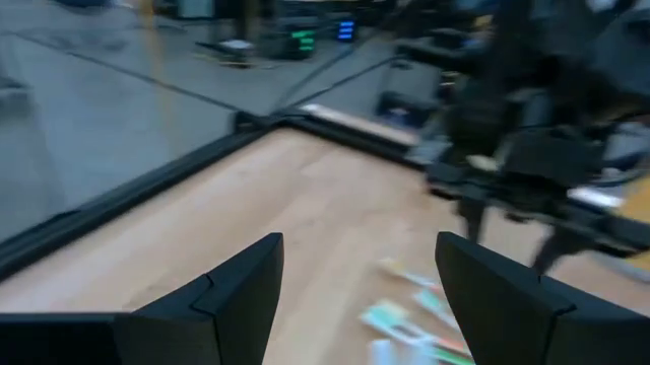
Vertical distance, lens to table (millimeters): 294
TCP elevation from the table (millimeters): 221
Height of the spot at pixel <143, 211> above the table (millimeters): 0
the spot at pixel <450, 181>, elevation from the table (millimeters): 148
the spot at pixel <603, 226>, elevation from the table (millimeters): 160
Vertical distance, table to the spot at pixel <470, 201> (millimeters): 139
